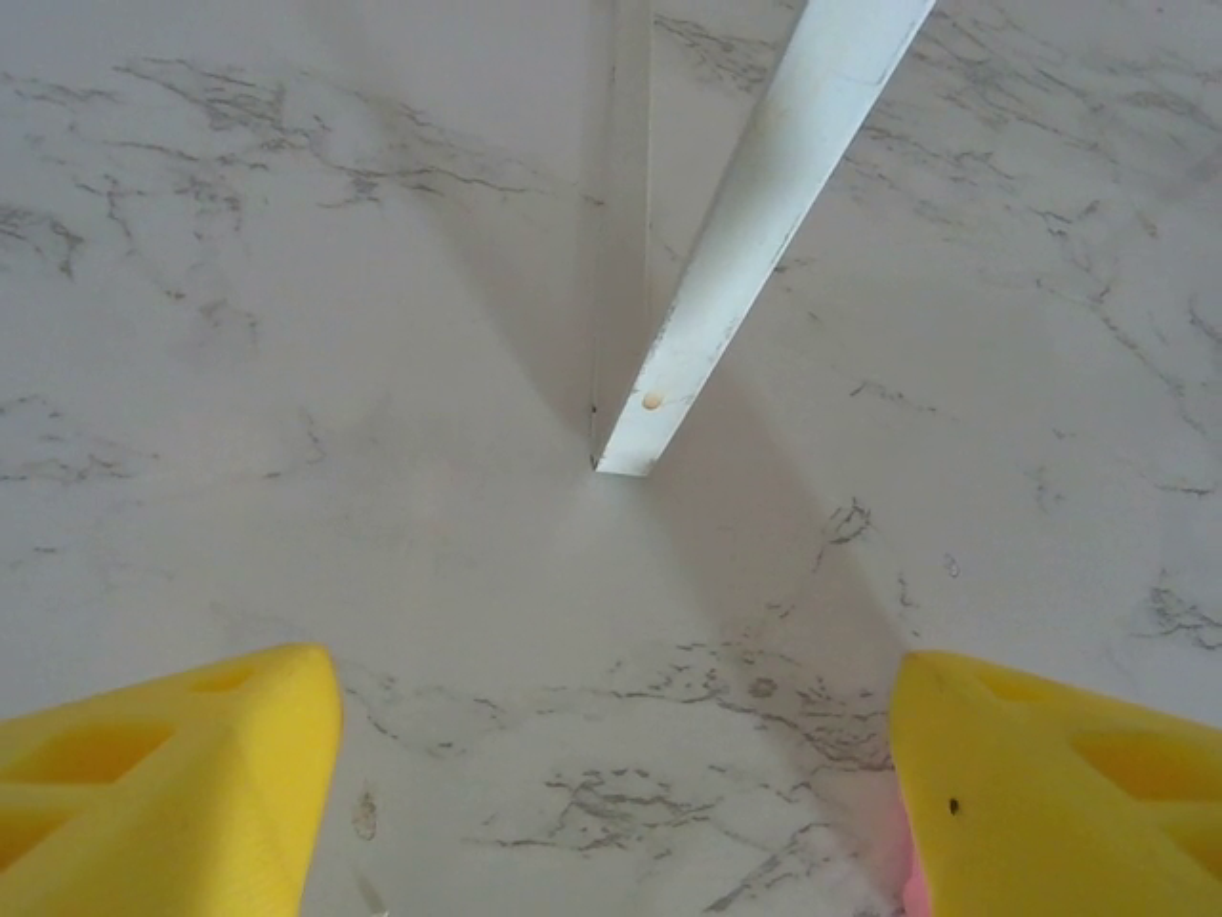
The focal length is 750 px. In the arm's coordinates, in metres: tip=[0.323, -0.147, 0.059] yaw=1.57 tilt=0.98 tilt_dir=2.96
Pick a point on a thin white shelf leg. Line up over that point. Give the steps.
Thin white shelf leg: at (846, 46)
Going straight down, the gripper lands at: (548, 725)
Error right in the image ≈ 0.009 m
Error up in the image ≈ 0.053 m
Image right, in the arm's axes = (cos(yaw), sin(yaw)) = (cos(1.57), sin(1.57)) = (0.001, 1.000)
Image up, in the arm's axes = (-sin(yaw), cos(yaw)) = (-1.000, 0.001)
Move = error right * image right + error up * image up = 0.009 * (0.001, 1.000) + 0.053 * (-1.000, 0.001) = (-0.053, 0.009) m
Target = tip + move = (0.323, -0.147) + (-0.053, 0.009) = (0.270, -0.138) m
Distance to move = sqrt((-0.053)^2 + 0.009^2) = 0.054 m
Lined up before moving (within 0.02 m)? 0.054 >= 0.02, so no
